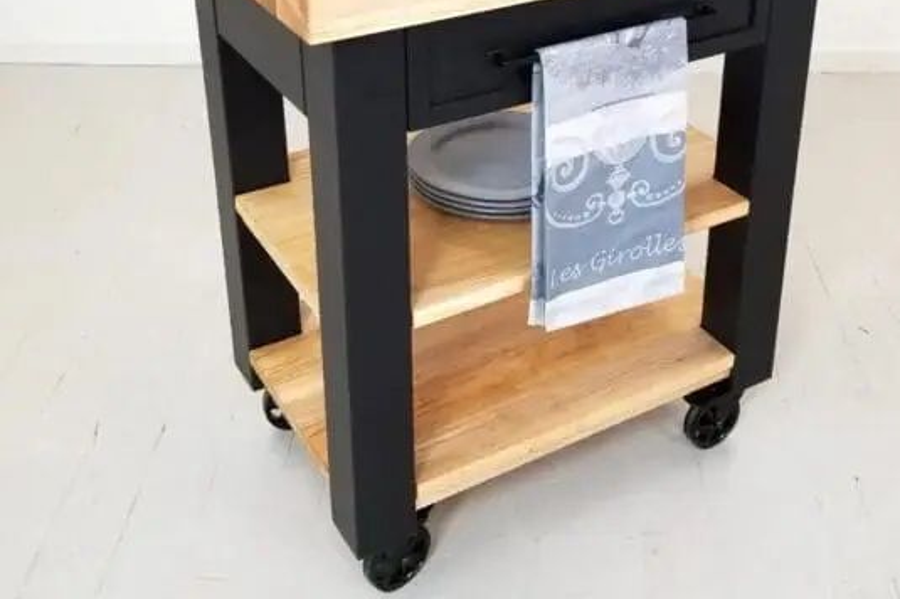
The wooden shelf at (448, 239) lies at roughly 2.4 m from the camera.
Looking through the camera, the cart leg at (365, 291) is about 2.2 m away.
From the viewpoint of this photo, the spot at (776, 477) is 2.6 m away.
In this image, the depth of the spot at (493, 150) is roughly 2.5 m.
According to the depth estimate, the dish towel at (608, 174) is 2.3 m from the camera.
